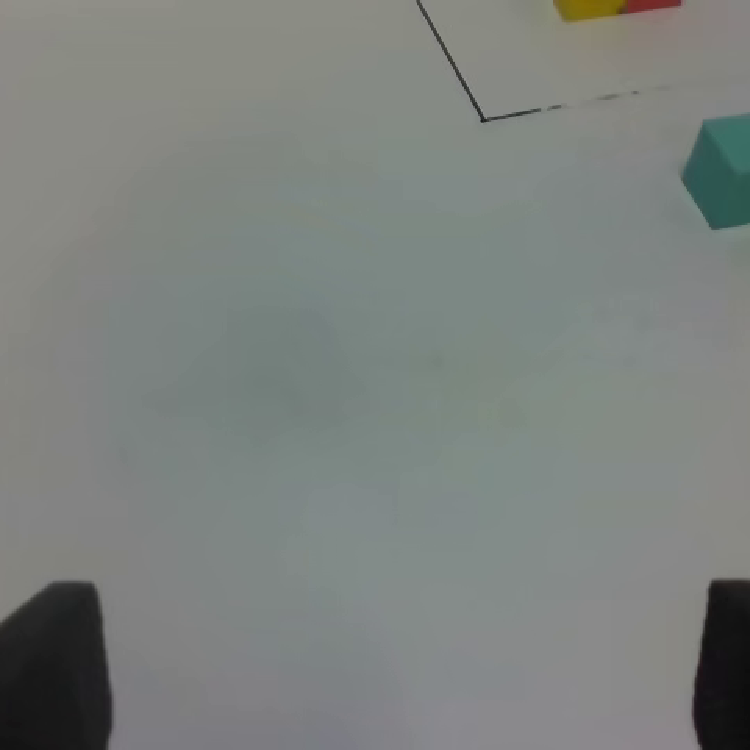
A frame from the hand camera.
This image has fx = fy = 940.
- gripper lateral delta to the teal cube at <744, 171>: 17.1 centimetres right.
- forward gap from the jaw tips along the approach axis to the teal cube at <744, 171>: 36.0 centimetres.
